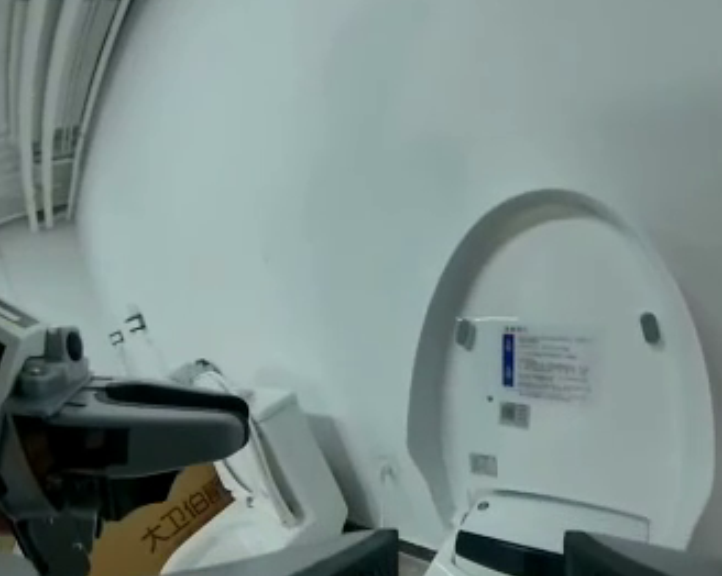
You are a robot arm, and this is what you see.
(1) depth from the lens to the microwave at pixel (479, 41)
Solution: No microwave in view, so I can't say.
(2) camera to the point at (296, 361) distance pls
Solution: ~970 millimetres
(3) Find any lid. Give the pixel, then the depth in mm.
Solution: (560, 381), 375 millimetres
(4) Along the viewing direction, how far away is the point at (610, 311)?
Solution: ~329 millimetres
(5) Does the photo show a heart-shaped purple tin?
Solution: no
